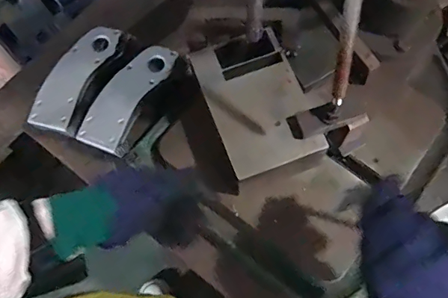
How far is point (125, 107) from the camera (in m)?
0.628
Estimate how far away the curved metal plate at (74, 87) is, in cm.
65.7
